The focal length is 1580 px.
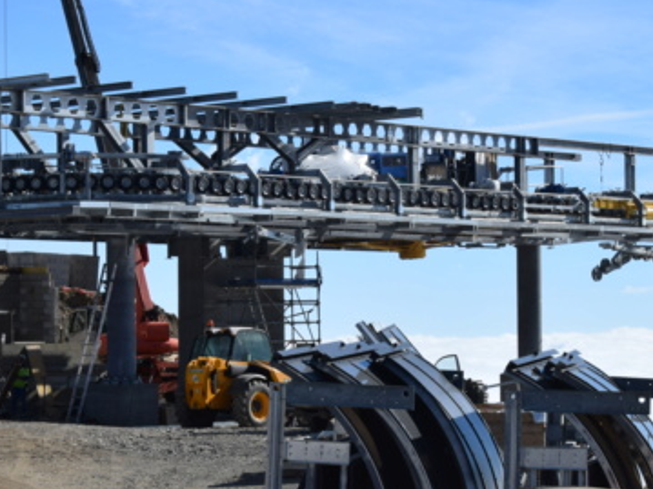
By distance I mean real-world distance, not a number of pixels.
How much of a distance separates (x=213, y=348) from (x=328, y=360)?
1694 centimetres

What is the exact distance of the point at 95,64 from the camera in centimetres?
4548

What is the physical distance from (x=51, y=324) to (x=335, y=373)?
25.7 metres

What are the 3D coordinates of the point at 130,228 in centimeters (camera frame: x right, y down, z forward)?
(-387, -32, 3112)

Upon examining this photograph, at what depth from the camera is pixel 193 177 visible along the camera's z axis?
3115 centimetres

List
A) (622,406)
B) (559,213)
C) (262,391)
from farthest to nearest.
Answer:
(559,213), (262,391), (622,406)

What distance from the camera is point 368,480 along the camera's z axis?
1679 centimetres

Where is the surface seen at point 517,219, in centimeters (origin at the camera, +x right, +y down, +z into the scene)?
(470, -62, 3867)

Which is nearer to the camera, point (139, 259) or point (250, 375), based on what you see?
point (250, 375)

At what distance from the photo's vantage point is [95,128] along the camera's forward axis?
31262 millimetres

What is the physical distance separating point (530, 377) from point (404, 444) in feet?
5.39

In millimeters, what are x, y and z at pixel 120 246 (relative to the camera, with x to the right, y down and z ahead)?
(-4349, 41, 33445)

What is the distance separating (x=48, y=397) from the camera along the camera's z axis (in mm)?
33886

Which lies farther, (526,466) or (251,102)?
(251,102)

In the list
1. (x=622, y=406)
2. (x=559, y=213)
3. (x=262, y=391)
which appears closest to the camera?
(x=622, y=406)

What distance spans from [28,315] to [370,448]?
2567cm

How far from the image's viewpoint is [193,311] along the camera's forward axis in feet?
124

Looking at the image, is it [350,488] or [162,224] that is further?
[162,224]

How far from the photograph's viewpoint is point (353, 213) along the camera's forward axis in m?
34.2

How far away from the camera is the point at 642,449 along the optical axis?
1615 cm

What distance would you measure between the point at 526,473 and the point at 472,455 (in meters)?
0.88

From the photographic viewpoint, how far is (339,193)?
113 feet

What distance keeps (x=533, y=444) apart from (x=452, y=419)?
3148 mm
